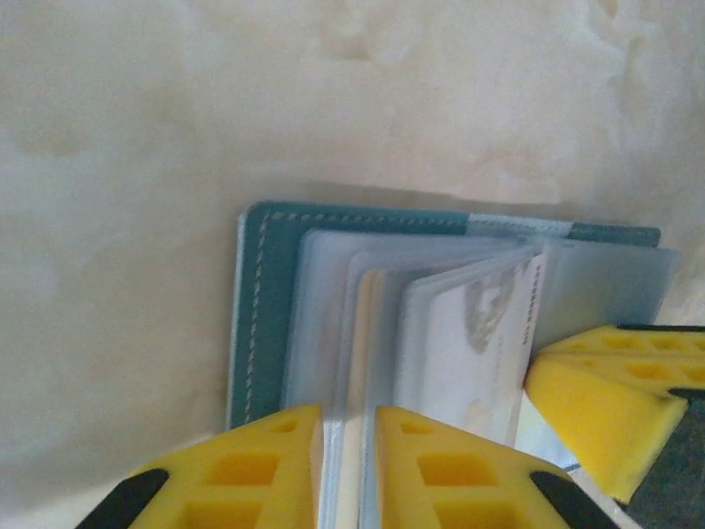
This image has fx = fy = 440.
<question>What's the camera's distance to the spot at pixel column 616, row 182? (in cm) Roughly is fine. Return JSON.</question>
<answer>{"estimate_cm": 15}</answer>
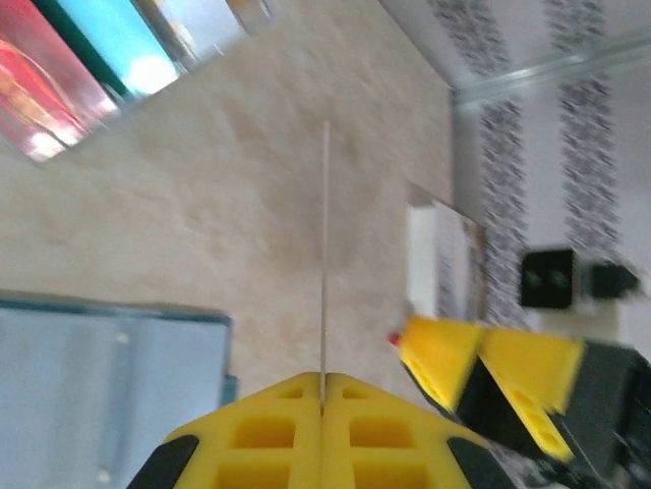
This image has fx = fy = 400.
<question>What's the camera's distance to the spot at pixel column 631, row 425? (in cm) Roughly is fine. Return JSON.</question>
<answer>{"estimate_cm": 18}</answer>
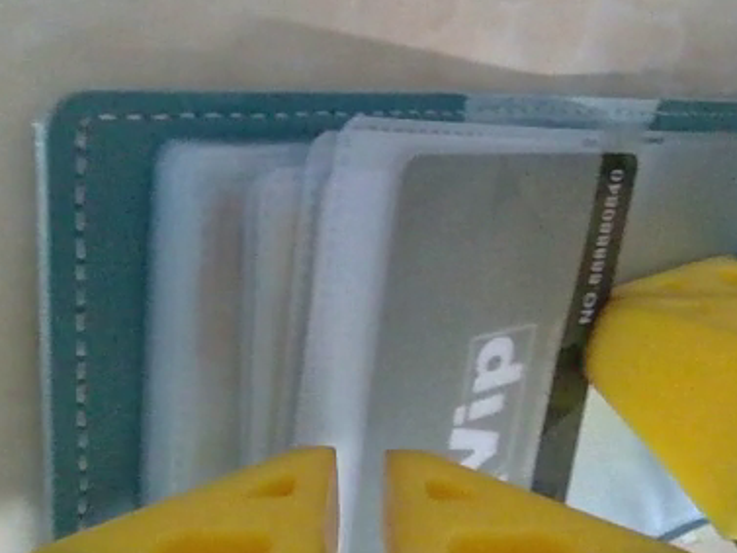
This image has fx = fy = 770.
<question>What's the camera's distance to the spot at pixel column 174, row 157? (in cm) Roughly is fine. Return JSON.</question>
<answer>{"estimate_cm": 9}</answer>
